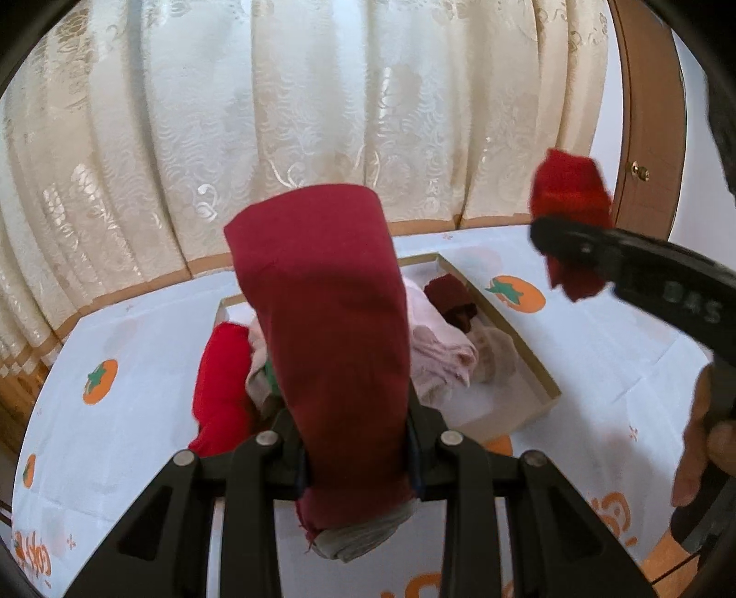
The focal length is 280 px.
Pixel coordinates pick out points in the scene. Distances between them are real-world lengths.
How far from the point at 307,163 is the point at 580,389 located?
45.3 cm

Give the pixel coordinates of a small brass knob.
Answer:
(640,172)

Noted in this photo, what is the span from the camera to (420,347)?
0.195 m

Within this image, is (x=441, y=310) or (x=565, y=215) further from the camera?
(x=441, y=310)

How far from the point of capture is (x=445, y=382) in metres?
0.198

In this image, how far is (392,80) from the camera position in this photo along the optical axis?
290 mm

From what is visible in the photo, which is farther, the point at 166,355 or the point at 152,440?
the point at 166,355

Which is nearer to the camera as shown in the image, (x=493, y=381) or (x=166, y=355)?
(x=493, y=381)

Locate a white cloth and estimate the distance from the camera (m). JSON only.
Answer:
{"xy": [137, 414], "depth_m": 0.233}

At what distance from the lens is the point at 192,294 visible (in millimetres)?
404

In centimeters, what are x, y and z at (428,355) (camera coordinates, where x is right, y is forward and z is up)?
(5.0, 19.5, -2.9)

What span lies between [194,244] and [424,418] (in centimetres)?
45.7

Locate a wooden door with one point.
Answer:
(644, 137)

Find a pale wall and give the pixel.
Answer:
(699, 161)

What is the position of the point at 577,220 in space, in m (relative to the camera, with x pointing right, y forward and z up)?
(0.099, 0.093, 0.043)

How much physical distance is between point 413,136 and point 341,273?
387 millimetres

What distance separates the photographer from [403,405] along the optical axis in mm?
90

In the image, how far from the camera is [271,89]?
0.870 ft

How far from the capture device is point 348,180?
40.7cm

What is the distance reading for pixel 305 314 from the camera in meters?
0.084

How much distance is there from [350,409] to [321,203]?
68 mm
